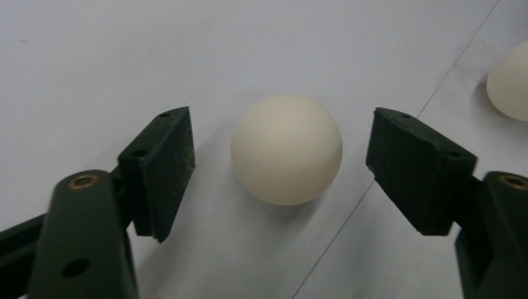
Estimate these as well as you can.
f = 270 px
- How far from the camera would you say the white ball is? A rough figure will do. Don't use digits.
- eight centimetres
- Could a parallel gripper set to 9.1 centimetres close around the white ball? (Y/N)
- Y
